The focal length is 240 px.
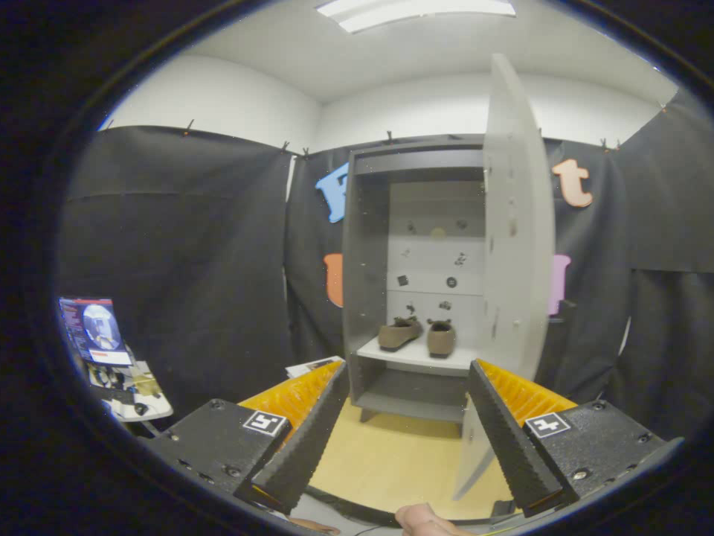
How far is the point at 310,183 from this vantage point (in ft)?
4.618

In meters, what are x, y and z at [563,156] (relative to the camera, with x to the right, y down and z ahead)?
(0.907, -0.628, 0.706)

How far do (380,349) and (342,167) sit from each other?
1.145m

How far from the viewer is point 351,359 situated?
0.683m

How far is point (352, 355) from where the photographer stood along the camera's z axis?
0.687 meters

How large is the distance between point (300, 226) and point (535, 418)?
1441mm

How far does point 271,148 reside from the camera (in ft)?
3.974

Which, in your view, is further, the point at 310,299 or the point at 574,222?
the point at 310,299

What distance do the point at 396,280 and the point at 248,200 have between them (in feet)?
3.015

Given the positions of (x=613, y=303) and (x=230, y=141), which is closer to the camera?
(x=613, y=303)

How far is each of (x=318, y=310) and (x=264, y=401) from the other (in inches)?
52.94

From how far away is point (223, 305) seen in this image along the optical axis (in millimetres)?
1097

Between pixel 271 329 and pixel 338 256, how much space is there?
0.618 m

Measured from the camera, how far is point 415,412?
61.0 cm

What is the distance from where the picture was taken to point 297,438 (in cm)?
6.9

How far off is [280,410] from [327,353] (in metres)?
1.467

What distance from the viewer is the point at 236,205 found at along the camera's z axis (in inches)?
44.08

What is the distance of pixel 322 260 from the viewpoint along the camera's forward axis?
141.4 centimetres

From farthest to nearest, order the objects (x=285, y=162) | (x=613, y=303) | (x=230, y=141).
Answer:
(x=285, y=162) > (x=230, y=141) > (x=613, y=303)

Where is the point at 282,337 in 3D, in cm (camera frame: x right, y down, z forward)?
(-46.2, 46.6, 137.4)

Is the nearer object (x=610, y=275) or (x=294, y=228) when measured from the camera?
(x=610, y=275)

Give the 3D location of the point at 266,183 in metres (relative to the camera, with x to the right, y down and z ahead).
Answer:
(-0.535, -0.543, 1.250)

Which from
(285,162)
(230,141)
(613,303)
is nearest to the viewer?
(613,303)
